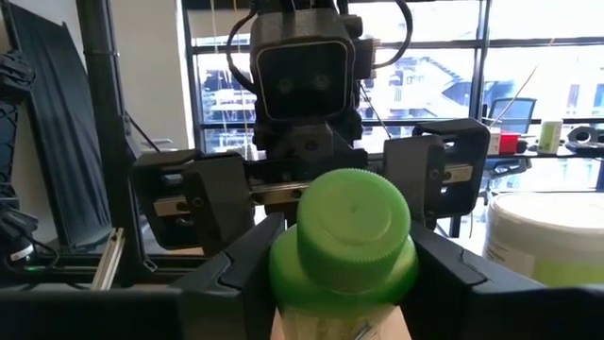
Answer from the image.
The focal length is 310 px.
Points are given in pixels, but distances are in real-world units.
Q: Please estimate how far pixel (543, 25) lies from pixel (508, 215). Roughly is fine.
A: Estimated: 3.93 metres.
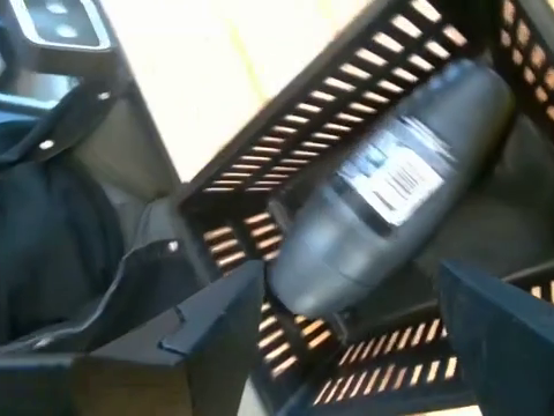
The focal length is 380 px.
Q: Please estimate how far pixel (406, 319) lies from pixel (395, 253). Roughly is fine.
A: Estimated: 0.06 metres.
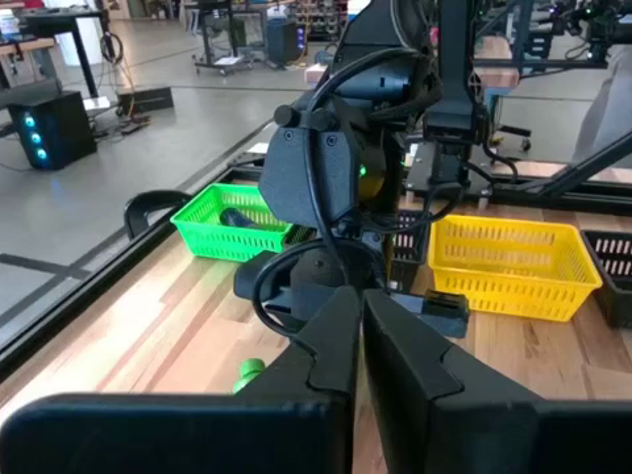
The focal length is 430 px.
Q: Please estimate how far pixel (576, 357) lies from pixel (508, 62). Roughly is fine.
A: Estimated: 1.58 metres.
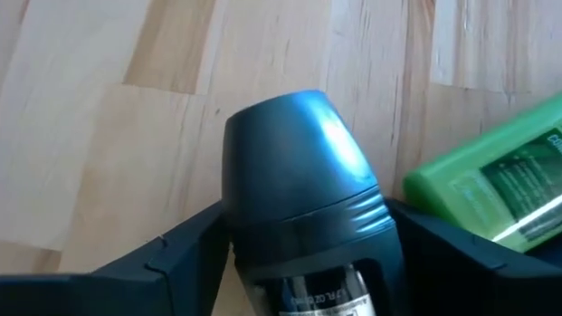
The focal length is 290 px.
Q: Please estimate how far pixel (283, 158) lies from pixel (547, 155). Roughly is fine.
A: Estimated: 0.08 metres.
